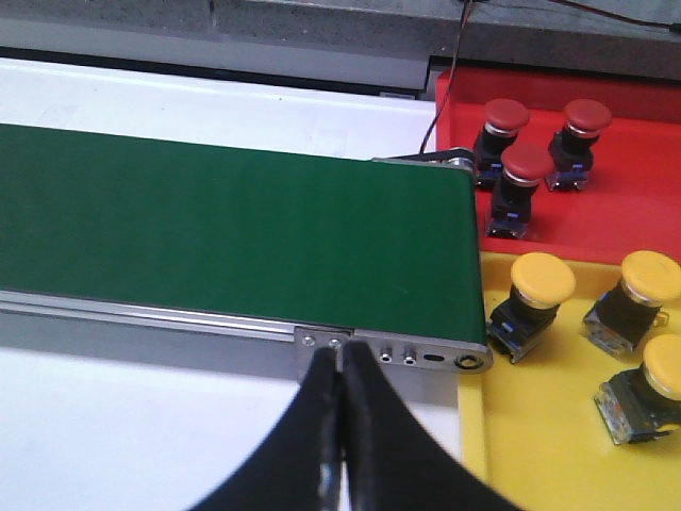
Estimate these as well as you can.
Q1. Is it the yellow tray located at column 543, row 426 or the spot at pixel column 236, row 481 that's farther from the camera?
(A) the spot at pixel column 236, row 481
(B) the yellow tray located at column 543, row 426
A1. B

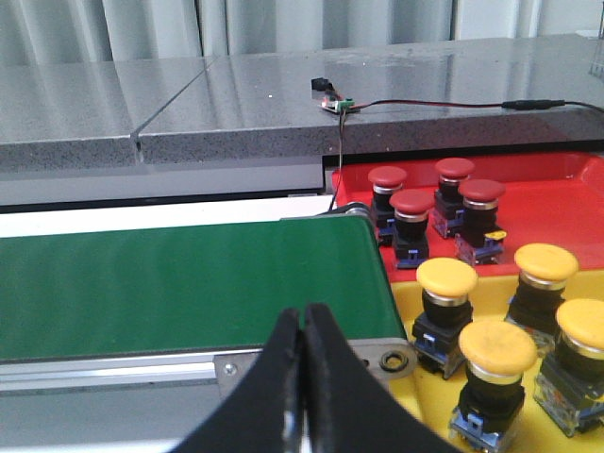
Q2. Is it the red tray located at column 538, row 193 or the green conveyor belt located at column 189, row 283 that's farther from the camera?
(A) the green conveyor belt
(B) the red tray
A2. B

